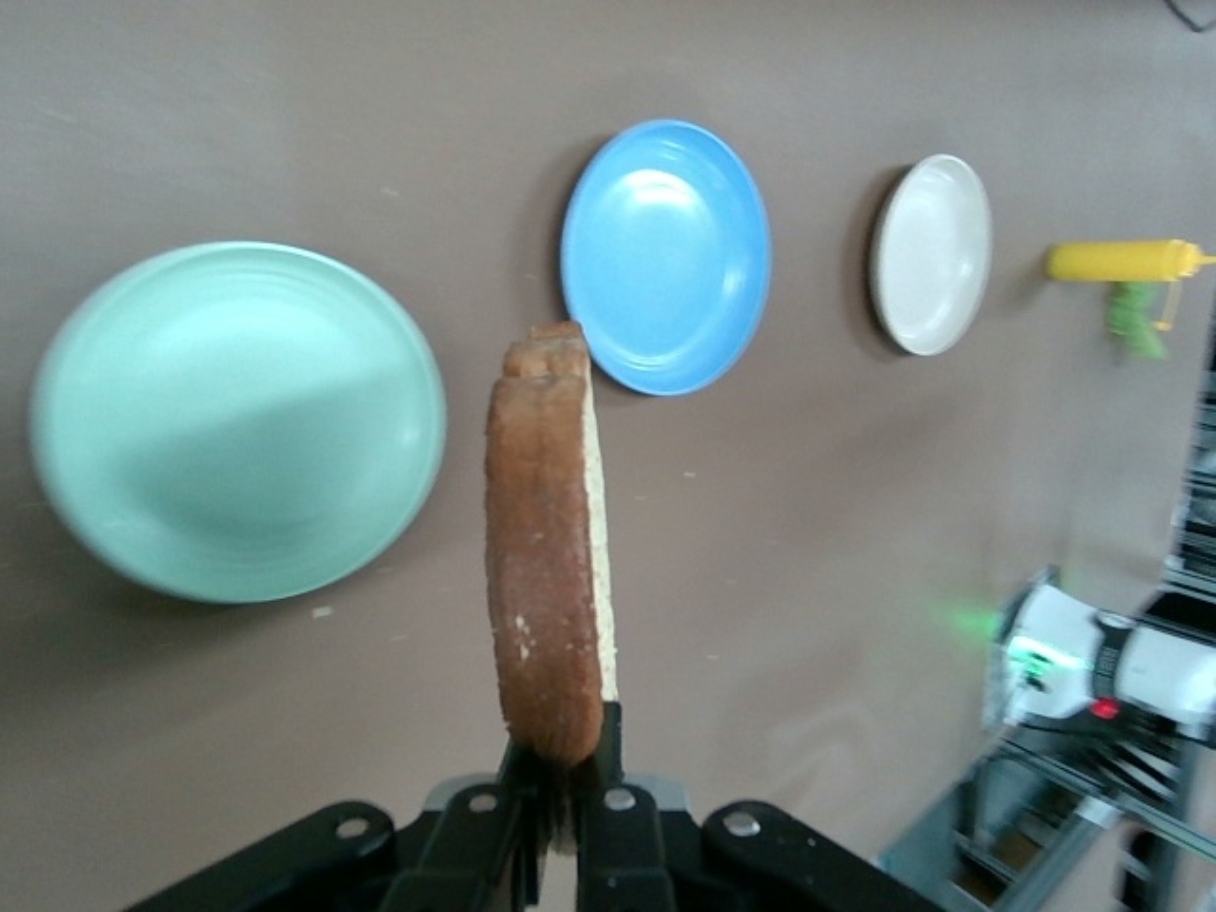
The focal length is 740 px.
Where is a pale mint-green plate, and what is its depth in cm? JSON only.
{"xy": [238, 417], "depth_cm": 41.0}
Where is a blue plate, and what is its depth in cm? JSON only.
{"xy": [665, 238], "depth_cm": 56.2}
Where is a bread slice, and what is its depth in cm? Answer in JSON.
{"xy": [546, 531], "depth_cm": 11.8}
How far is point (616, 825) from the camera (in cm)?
11.0
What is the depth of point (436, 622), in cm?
52.2
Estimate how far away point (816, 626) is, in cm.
80.9
